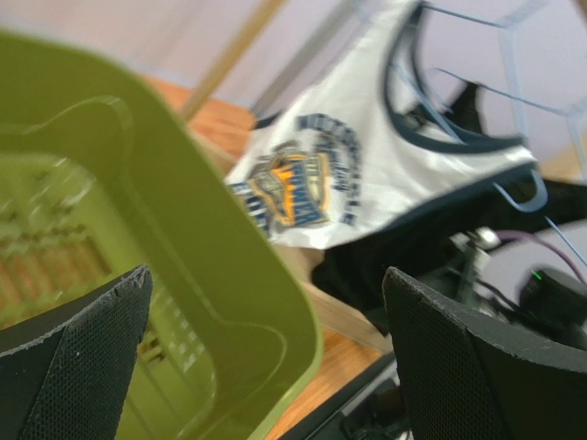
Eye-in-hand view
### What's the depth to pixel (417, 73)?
55.5 cm.

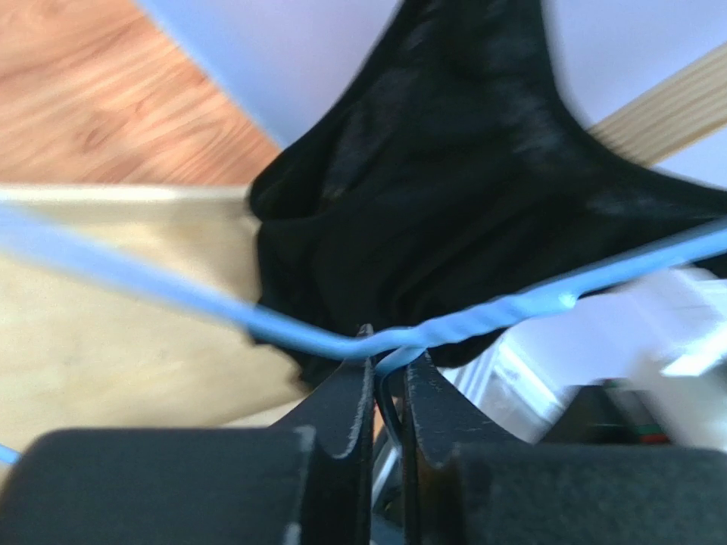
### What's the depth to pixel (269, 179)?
40.6 cm.

